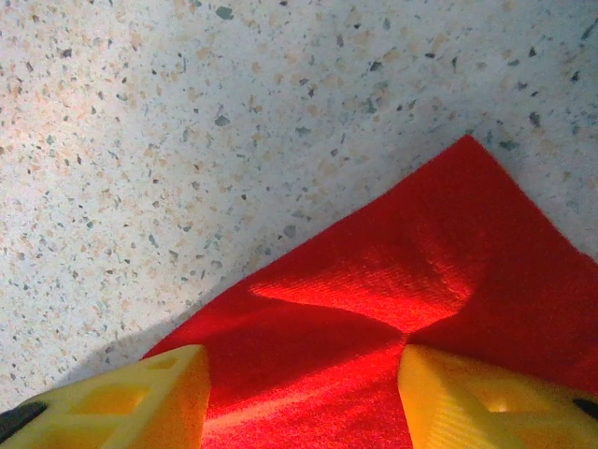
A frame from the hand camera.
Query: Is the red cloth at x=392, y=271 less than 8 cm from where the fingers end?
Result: Yep
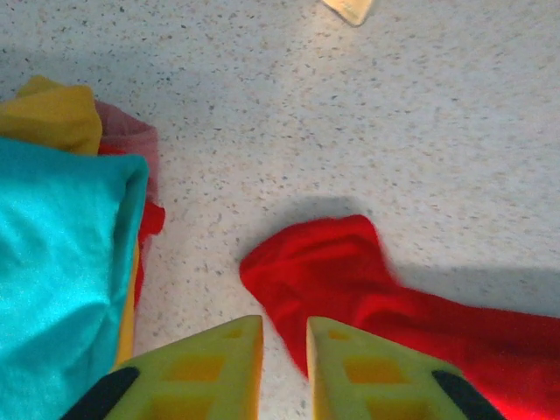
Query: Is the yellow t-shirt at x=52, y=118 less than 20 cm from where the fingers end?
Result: Yep
